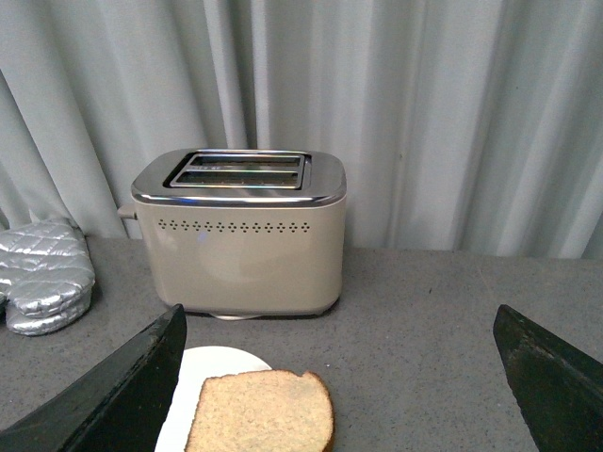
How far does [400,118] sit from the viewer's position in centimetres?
57.7

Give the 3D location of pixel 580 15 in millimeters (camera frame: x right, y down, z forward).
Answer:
(334, -258, 447)

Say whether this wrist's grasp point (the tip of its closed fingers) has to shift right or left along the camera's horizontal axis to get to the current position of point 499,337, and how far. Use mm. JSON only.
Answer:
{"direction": "right", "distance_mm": 44}

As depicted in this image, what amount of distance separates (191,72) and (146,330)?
1.771ft

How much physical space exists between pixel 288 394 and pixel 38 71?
1.785ft

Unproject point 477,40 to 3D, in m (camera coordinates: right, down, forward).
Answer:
(0.220, -0.240, 0.467)

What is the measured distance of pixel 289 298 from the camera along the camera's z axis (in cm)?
46.5

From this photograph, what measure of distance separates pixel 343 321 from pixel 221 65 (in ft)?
1.27

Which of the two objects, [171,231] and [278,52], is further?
[278,52]

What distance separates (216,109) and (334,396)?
43.4cm

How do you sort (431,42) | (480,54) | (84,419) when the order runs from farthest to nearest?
(431,42) > (480,54) > (84,419)

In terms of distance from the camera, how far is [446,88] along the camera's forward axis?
518mm

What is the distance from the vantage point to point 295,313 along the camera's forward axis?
48.1 cm

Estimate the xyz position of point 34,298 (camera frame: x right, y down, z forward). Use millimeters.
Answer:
(-338, 86, 469)

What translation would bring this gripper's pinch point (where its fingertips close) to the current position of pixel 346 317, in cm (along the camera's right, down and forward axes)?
(5.1, 9.3, 39.7)

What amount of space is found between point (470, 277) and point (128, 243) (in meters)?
0.57

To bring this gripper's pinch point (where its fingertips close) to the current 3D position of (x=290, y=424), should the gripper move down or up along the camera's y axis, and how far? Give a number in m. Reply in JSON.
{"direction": "down", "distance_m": 0.154}

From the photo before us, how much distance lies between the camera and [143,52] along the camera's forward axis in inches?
19.67

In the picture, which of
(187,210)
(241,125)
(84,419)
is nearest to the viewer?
(84,419)

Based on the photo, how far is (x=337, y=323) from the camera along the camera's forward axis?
0.49 meters

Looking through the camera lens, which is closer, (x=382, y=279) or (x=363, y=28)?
(x=363, y=28)

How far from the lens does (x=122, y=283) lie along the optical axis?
0.56 meters

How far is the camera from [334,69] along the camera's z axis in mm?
541

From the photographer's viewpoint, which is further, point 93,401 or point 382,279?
point 382,279

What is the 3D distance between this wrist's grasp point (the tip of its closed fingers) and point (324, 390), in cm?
29.5

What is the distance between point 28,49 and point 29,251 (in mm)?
299

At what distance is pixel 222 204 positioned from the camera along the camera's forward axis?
40.0 cm
